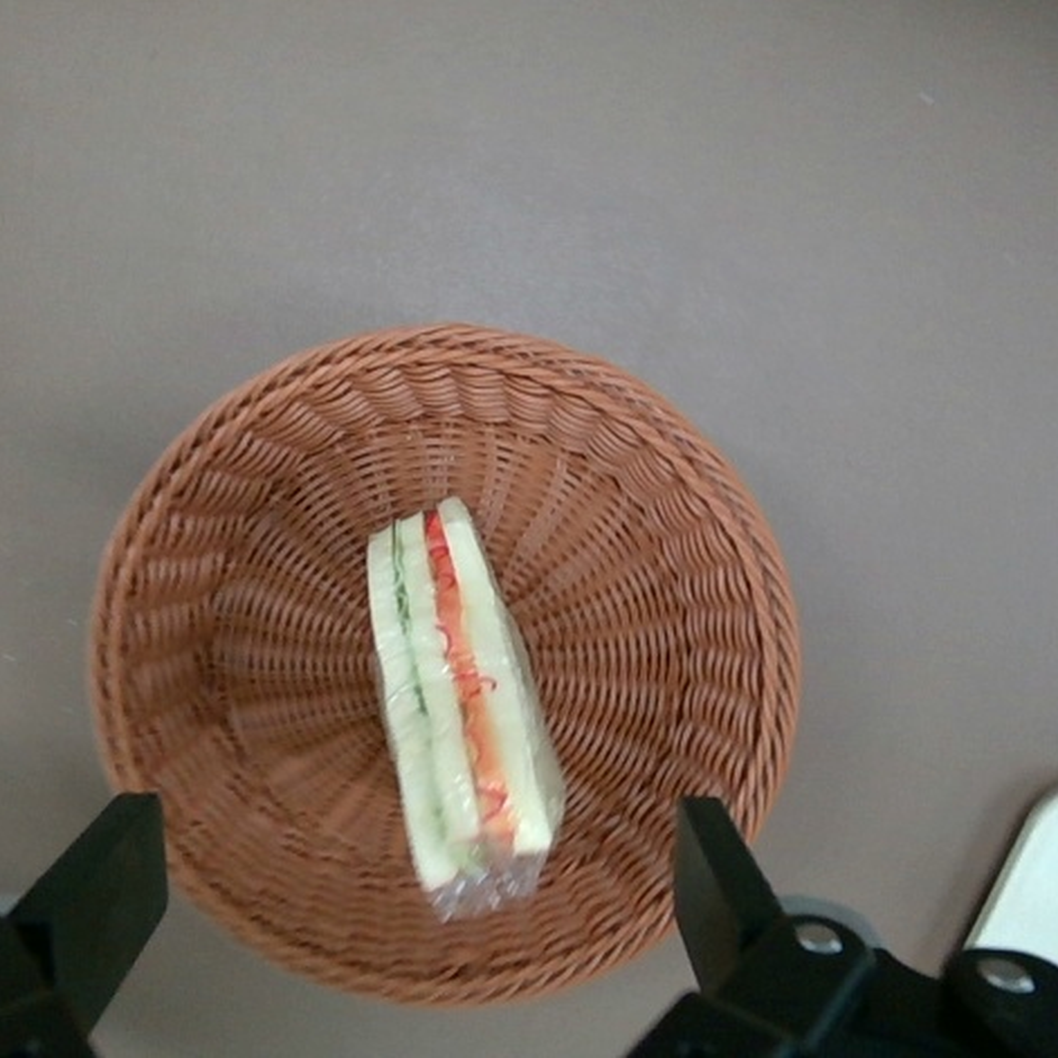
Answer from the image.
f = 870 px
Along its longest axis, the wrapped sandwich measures 0.154m.
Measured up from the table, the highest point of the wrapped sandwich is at 0.130m.
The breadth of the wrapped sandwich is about 0.056m.
